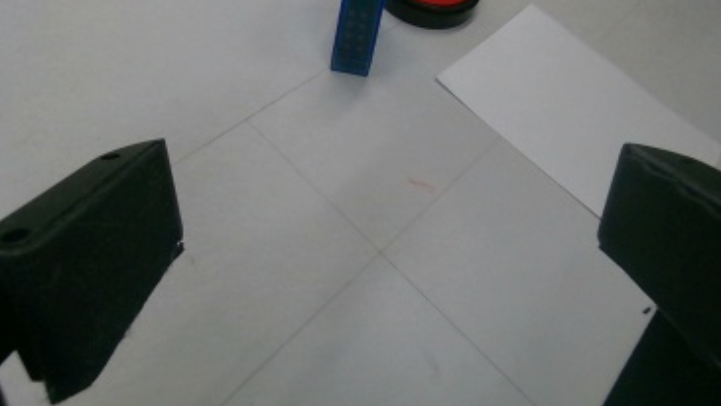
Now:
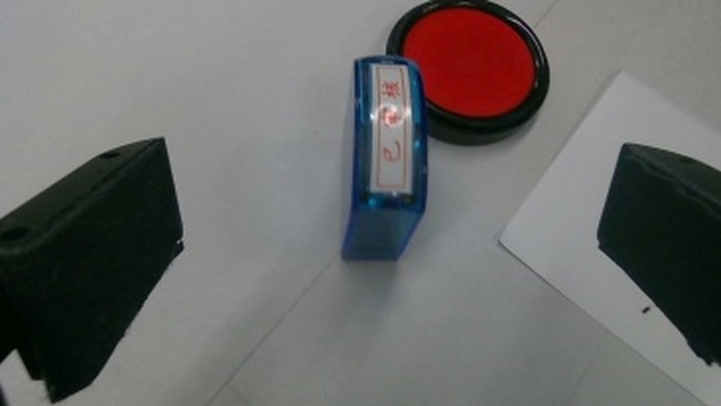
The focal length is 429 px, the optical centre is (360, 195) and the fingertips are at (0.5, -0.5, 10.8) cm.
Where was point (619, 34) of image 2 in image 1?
out of view
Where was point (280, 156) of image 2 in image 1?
[296, 12]
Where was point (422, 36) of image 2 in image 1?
out of view
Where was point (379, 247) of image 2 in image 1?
[354, 65]
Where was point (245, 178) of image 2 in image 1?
[270, 19]
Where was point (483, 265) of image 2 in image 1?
[423, 88]
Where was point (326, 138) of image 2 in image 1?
[328, 8]
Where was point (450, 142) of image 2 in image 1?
[411, 24]
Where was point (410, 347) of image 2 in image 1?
[369, 122]
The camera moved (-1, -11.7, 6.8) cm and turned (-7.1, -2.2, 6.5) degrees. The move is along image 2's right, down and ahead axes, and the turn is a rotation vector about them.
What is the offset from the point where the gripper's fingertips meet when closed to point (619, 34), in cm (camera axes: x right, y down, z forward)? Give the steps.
Same point in image 1: out of view, so can't triangulate
Depth by eye ≈ 20.3 cm
Right of the camera ≈ 12.4 cm
Down from the camera ≈ -7.7 cm
From the fingertips = (right, down, depth) - fingertips = (12.4, -7.7, 20.3) - (0.5, -0.5, 10.8) = (11.9, -7.2, 9.5) cm
If I closed now, would that point be between the fingertips? no
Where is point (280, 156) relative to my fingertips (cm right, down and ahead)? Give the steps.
Same point in image 1: (296, 12)
Lens distortion: small
Corrected for the turn = (296, 12) rotated by (7.1, 2.2, -6.5) degrees = (285, -45)
Disparity in y = -45 - 156 = -201 px
Pixels from centre = -45 - 195 = -240 px
Depth = (focal length × move down - pixels from centre × move ahead) / disparity = (429 × (-11.7) - (-240) × 6.8) / (-201) = (-5019.3 - (-1632)) / (-201) = -3387.3 / (-201) = 16.9 cm
Right of the camera = (x - centre x) × depth / focal length = (280 - 360) × 16.9 / 429 = -3.2 cm
Down from the camera = (y - centre y) × depth / focal length = (156 - 195) × 16.9 / 429 = -1.5 cm
From the fingertips = (right, down, depth) - fingertips = (-3.2, -1.5, 16.9) - (0.5, -0.5, 10.8) = (-3.7, -1.0, 6.1) cm
If I closed now, would that point be between the fingertips? no
